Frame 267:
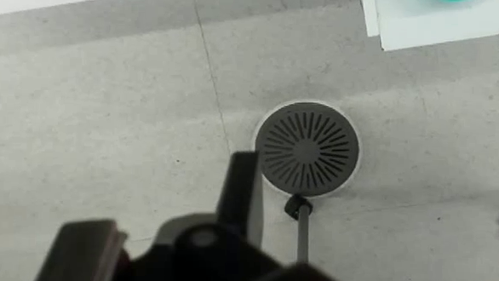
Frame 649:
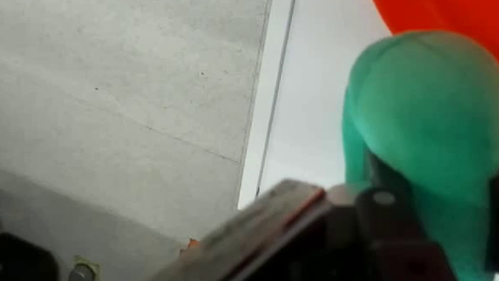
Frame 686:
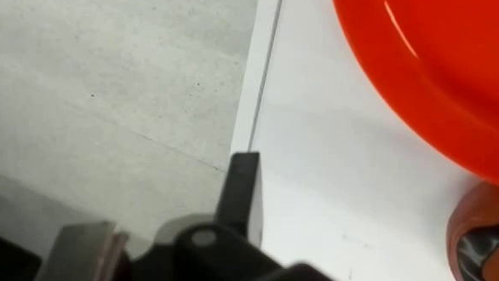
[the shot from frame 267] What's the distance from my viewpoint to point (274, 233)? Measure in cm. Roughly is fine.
145 cm.
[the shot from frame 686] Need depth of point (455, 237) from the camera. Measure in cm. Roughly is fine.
23 cm.
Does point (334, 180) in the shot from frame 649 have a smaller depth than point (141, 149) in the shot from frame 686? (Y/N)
Y.
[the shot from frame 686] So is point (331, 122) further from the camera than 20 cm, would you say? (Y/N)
Y.
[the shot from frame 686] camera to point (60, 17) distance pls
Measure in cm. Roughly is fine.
141 cm.
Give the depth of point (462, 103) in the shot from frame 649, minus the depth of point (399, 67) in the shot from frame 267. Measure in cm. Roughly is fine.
-111 cm.
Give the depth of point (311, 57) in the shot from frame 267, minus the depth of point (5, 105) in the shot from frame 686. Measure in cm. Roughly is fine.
-35 cm.
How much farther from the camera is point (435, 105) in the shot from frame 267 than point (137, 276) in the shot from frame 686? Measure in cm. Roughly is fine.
116 cm.
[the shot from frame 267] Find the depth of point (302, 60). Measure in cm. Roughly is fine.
127 cm.
